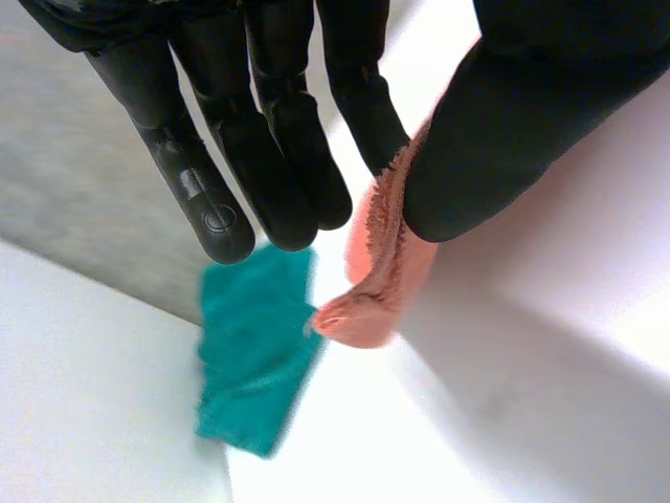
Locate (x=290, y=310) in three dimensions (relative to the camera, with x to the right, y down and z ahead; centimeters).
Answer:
(-5.2, 6.3, 46.9)

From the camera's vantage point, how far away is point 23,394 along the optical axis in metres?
0.41

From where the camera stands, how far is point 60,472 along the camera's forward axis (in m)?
0.36

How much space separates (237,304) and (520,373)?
1.435ft

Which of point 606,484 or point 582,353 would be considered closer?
point 606,484

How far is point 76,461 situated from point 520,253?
0.43m

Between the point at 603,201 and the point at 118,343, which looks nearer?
the point at 603,201

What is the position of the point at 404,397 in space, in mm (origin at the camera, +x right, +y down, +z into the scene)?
(53, 110, 317)

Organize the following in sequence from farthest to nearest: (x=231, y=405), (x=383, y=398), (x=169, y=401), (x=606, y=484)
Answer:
(x=169, y=401) > (x=231, y=405) > (x=383, y=398) > (x=606, y=484)

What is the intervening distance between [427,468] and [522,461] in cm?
6.6

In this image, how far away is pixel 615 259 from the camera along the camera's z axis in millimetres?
249

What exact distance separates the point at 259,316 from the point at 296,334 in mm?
72

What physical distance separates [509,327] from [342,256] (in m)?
0.24

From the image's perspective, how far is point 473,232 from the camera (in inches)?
13.63

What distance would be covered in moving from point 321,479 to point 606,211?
0.973 feet

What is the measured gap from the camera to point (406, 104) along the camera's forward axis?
0.56 meters

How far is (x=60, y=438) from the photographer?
38.5 cm

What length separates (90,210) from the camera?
65.1cm

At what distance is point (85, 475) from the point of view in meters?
0.37

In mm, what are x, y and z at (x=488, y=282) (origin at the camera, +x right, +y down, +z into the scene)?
(115, 21, 309)

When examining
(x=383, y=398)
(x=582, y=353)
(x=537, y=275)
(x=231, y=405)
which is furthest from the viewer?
(x=231, y=405)

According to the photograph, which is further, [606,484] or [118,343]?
[118,343]

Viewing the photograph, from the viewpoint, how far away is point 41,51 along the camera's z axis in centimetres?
56.5
